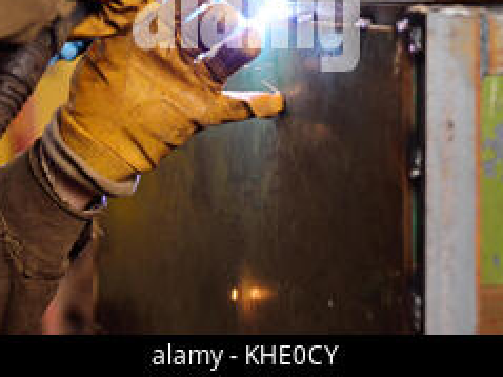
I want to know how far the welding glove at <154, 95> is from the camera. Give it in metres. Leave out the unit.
0.831
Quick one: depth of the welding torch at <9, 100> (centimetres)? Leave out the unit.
76.3
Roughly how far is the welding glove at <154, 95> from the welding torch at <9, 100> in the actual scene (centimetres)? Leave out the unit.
11.7
